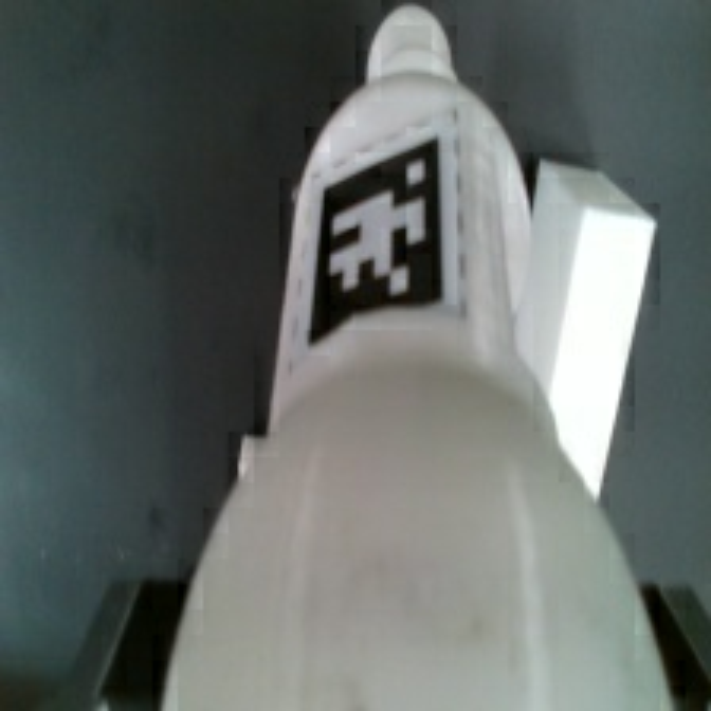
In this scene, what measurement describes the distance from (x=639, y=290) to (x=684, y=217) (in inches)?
1.78

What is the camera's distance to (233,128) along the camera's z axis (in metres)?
0.15

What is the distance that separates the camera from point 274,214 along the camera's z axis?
6.22 inches

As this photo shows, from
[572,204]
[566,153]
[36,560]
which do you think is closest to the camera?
[572,204]

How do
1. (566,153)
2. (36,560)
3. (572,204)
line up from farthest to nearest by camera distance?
(36,560) → (566,153) → (572,204)

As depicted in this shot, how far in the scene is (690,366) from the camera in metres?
0.18

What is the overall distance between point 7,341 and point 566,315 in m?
0.17

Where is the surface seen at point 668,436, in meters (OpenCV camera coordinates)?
(0.114, 0.018, 0.187)

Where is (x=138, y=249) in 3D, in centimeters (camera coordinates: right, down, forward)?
(-7.0, -1.8, 15.8)

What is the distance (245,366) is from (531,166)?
0.10 m

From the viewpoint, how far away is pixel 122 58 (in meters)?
0.14

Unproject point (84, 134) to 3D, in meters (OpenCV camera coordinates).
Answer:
(-0.082, -0.036, 0.149)

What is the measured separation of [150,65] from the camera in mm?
146

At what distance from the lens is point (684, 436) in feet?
0.61

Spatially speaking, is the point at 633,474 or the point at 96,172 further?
the point at 633,474

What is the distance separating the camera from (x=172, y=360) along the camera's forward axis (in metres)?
0.17

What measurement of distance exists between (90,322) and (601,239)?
0.15 meters

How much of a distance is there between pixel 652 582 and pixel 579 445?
8.4 centimetres

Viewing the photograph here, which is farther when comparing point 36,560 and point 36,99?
point 36,560

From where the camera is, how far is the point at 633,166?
0.531ft

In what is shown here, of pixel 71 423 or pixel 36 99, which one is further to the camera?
pixel 71 423

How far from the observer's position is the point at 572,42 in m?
0.15

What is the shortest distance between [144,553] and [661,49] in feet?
0.65
